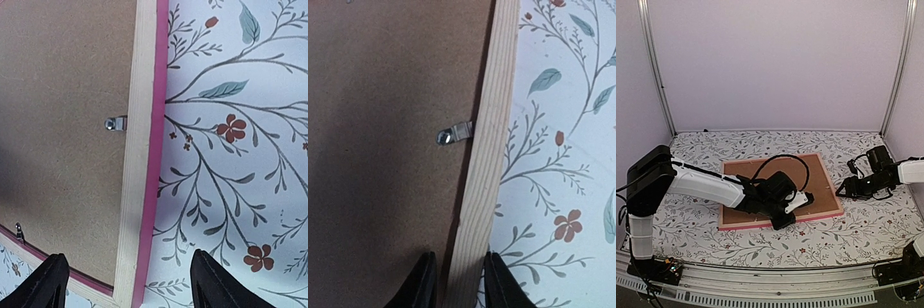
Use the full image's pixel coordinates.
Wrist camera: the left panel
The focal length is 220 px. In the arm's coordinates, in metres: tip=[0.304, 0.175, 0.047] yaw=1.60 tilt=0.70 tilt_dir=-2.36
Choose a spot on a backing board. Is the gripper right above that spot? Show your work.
Backing board: at (40, 95)
Spot straight below the gripper: (160, 238)
Gap right in the image ≈ -0.097 m
Gap up in the image ≈ 0.106 m
Image right, in the arm's axes = (cos(yaw), sin(yaw)) = (cos(1.60), sin(1.60)) = (-0.029, 1.000)
Image up, in the arm's axes = (-sin(yaw), cos(yaw)) = (-1.000, -0.029)
Move = gap right × image right + gap up × image up = -0.097 × (-0.029, 1.000) + 0.106 × (-1.000, -0.029) = (-0.103, -0.100) m
Goal = tip + move = (0.304, 0.175) + (-0.103, -0.100) = (0.201, 0.075) m
Length of the move = √((-0.103)² + (-0.100)²) = 0.144 m
Lined up (within 0.02 m)? 0.144 ≥ 0.02, so no
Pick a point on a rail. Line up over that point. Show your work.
Rail: at (145, 95)
Spot straight below the gripper: (160, 238)
Gap right in the image ≈ -0.001 m
Gap up in the image ≈ 0.085 m
Image right, in the arm's axes = (cos(yaw), sin(yaw)) = (cos(1.60), sin(1.60)) = (-0.029, 1.000)
Image up, in the arm's axes = (-sin(yaw), cos(yaw)) = (-1.000, -0.029)
Move = gap right × image right + gap up × image up = -0.001 × (-0.029, 1.000) + 0.085 × (-1.000, -0.029) = (-0.085, -0.003) m
Goal = tip + move = (0.304, 0.175) + (-0.085, -0.003) = (0.219, 0.172) m
Length of the move = √((-0.085)² + (-0.003)²) = 0.085 m
Lined up to begin with (within 0.02 m)? 0.085 ≥ 0.02, so no
